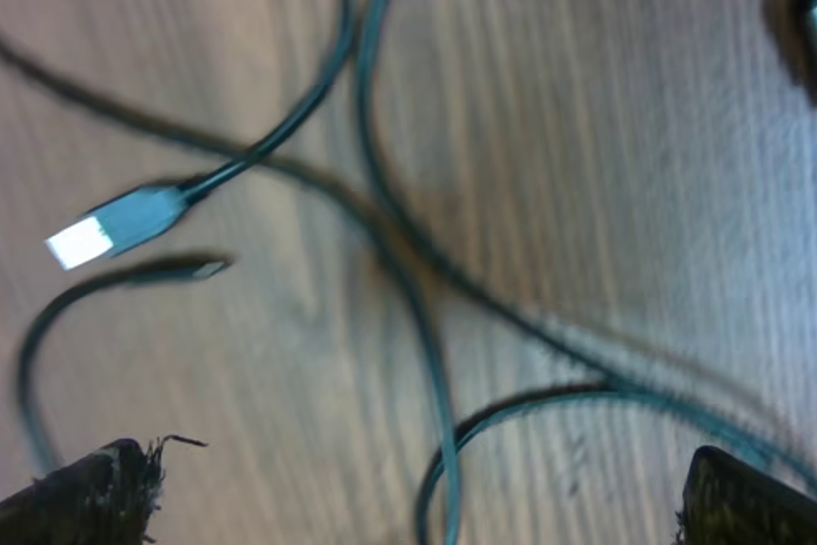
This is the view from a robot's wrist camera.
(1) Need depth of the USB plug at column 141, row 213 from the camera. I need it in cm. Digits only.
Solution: 17.8
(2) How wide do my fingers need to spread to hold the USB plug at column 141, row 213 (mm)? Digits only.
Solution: 16
